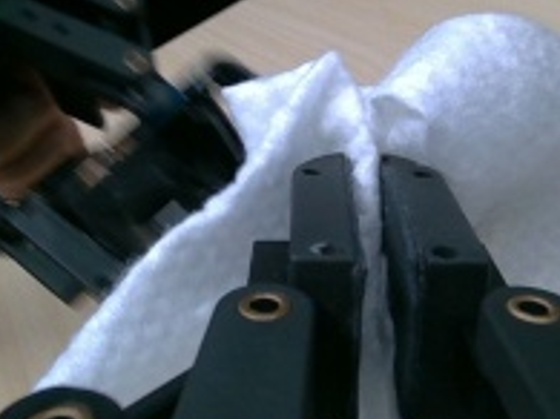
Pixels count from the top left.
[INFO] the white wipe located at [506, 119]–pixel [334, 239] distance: 5.2 centimetres
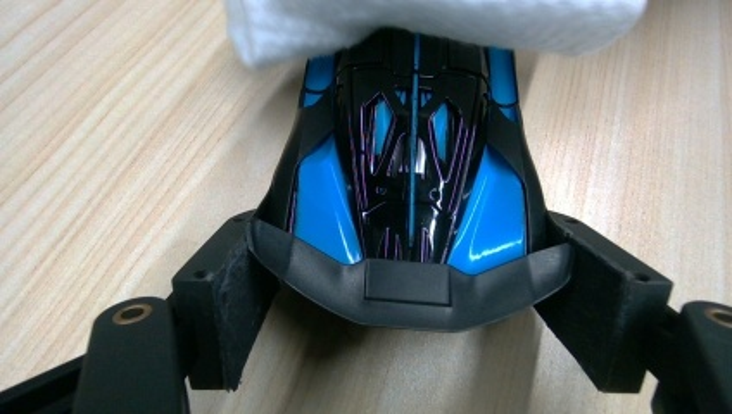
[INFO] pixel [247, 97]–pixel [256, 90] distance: 0.4 centimetres
